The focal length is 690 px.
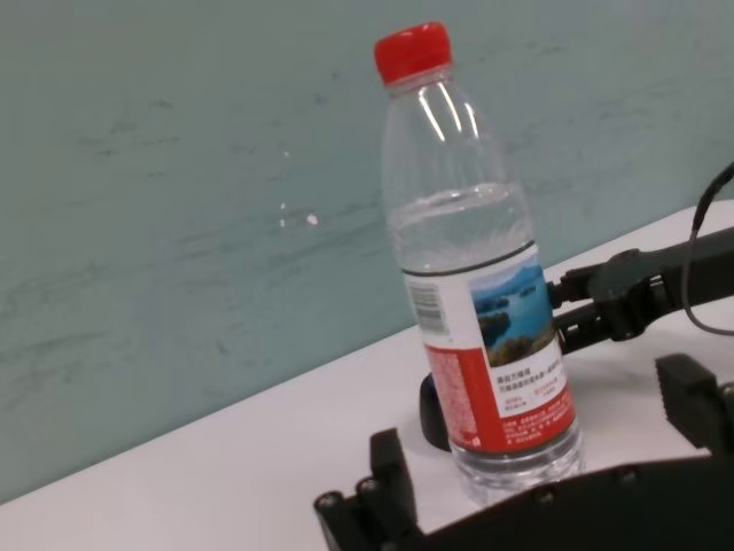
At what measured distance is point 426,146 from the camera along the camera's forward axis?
29.3 cm

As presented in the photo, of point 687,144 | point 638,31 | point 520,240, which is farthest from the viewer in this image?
point 687,144

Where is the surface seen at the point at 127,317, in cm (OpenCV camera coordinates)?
(-18.7, 2.2, 52.4)

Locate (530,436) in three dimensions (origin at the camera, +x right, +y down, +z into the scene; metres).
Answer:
(0.069, 0.066, 0.309)

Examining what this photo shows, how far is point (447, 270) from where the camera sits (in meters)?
0.295

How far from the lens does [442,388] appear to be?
327 mm

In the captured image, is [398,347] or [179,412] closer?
[179,412]

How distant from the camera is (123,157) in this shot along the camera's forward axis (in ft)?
1.671

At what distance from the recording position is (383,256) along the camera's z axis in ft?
2.021

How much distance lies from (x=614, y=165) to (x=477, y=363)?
497mm

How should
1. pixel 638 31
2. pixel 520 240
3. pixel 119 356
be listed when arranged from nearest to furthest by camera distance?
pixel 520 240 < pixel 119 356 < pixel 638 31

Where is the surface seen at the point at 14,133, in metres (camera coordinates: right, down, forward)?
(-0.247, -0.106, 0.476)

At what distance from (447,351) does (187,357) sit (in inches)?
11.84

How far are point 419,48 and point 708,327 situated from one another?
286 millimetres

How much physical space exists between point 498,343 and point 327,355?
12.63 inches

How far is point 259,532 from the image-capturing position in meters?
0.376

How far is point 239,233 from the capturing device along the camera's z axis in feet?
1.820

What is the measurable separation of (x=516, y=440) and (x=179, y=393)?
324 millimetres

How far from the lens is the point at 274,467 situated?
0.443 meters

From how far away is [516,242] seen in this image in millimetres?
294

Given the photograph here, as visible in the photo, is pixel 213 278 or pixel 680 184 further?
pixel 680 184

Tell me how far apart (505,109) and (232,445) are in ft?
1.299

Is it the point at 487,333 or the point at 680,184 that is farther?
the point at 680,184
